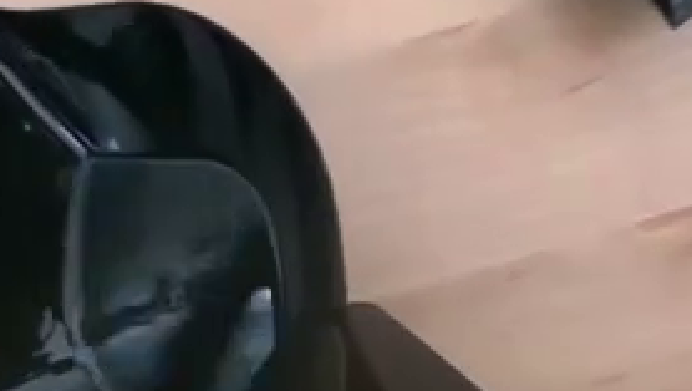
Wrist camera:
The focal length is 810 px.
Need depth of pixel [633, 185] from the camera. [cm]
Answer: 16.0 centimeters
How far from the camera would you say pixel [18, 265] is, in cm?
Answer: 12.6 centimeters
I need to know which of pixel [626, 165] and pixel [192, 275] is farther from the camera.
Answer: pixel [626, 165]
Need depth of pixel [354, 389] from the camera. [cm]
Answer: 8.3 centimeters
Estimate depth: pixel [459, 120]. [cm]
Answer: 15.7 centimeters
